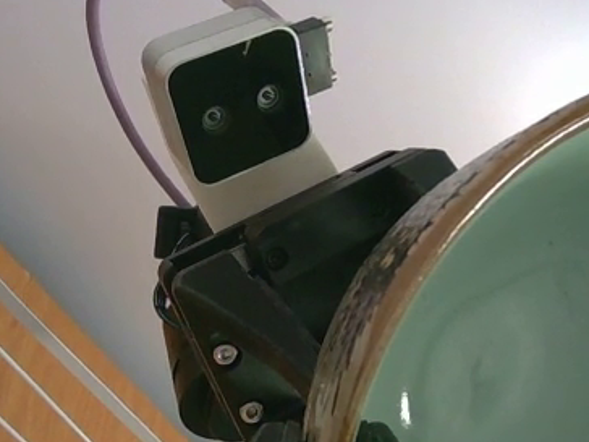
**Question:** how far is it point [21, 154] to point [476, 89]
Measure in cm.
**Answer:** 54.0 cm

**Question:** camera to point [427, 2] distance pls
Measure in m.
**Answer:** 0.739 m

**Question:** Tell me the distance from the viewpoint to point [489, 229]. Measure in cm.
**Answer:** 11.4 cm

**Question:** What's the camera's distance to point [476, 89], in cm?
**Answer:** 77.9 cm

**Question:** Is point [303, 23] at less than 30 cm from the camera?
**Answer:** Yes

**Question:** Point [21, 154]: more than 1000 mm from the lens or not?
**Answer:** No

